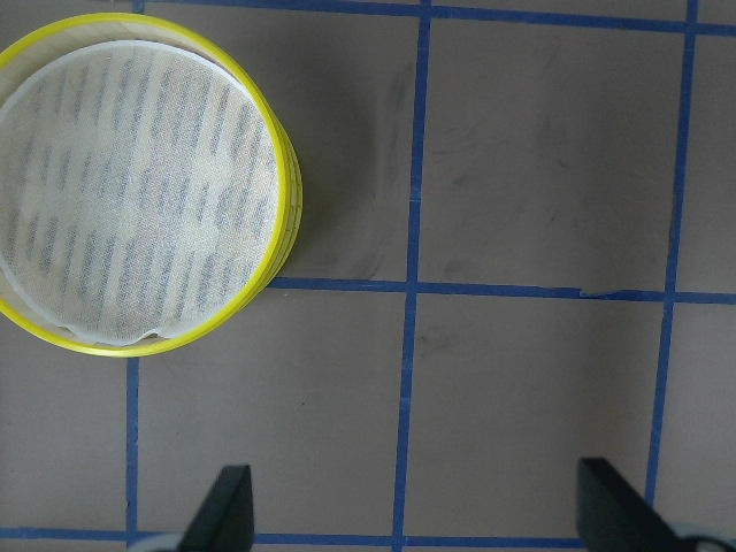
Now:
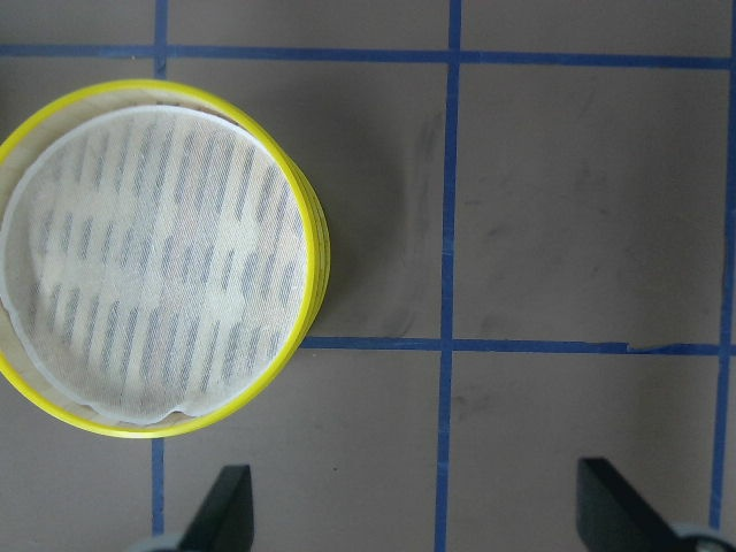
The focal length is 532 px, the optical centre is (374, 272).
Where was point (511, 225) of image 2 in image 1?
[475, 175]
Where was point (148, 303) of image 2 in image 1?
[125, 232]
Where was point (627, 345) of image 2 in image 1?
[580, 291]
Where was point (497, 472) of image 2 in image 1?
[456, 407]
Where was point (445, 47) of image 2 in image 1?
[417, 2]
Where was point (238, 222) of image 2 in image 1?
[213, 157]
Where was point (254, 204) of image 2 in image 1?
[229, 140]
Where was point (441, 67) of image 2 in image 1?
[412, 20]
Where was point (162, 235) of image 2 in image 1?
[140, 167]
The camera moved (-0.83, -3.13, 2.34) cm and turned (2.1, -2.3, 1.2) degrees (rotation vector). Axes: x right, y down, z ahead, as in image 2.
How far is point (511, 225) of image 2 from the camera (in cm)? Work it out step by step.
Match in image 1: (475, 175)
Lens distortion: small
Without the rotation = (475, 175) rotated by (-2.1, 2.3, -1.2) degrees = (495, 192)
Disparity in y = 192 - 225 = -33 px
Pixels from centre = 192 - 272 = -80 px
Depth = (focal length · move down - pixels from centre · move ahead) / disparity = (532 · (-3.13) - (-80) · 2.34) / (-33) = (-1665.16 - (-187.2)) / (-33) = -1477.96 / (-33) = 44.8 cm
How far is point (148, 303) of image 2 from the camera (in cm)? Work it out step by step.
Match in image 1: (125, 232)
Lens distortion: small
Without the rotation = (125, 232) rotated by (-2.1, 2.3, -1.2) degrees = (150, 257)
Disparity in y = 257 - 303 = -46 px
Pixels from centre = 257 - 272 = -15 px
Depth = (focal length · move down - pixels from centre · move ahead) / disparity = (532 · (-3.13) - (-15) · 2.34) / (-46) = (-1665.16 - (-35.1)) / (-46) = -1630.06 / (-46) = 35.4 cm
